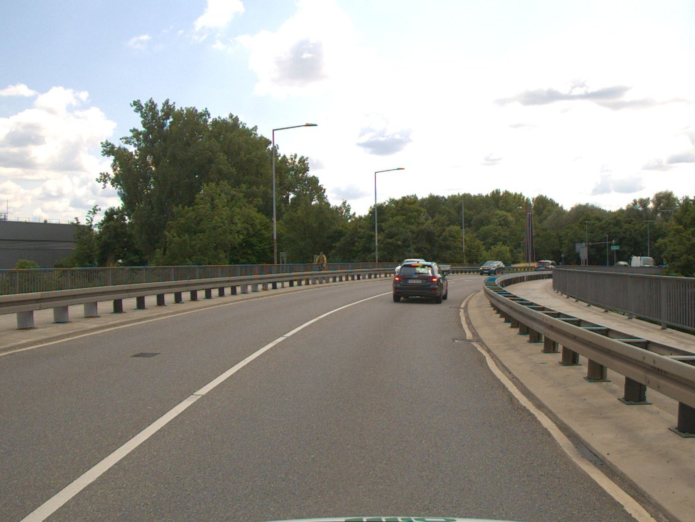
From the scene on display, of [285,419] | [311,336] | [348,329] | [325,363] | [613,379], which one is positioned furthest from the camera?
[348,329]

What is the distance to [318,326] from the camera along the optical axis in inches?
612

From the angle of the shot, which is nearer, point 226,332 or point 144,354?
point 144,354

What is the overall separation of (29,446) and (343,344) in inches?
291

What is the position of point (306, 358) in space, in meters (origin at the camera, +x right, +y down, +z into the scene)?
(-0.64, 1.42, 10.79)

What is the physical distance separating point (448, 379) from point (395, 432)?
3008 mm

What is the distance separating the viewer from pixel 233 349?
1165 cm

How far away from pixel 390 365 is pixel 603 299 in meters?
10.7

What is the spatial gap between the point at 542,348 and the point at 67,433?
25.4ft

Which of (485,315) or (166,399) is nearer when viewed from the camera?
(166,399)

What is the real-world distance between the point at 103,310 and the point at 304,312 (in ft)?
17.2

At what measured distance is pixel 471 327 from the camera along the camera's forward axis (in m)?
16.1

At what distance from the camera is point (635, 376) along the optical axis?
250 inches

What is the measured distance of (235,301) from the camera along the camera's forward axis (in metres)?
23.5

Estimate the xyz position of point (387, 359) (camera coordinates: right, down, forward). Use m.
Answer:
(0.62, 1.45, 10.94)

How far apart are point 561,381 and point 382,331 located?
672 centimetres

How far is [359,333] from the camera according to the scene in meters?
14.4

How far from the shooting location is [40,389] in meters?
8.05

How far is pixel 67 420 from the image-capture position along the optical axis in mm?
6606

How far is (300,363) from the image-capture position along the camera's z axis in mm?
10193

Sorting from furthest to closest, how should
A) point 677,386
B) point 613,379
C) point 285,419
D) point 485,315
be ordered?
1. point 485,315
2. point 613,379
3. point 285,419
4. point 677,386

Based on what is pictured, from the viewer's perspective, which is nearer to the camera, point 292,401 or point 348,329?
point 292,401

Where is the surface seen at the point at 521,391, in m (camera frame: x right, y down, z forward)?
(2.06, 1.47, 8.25)
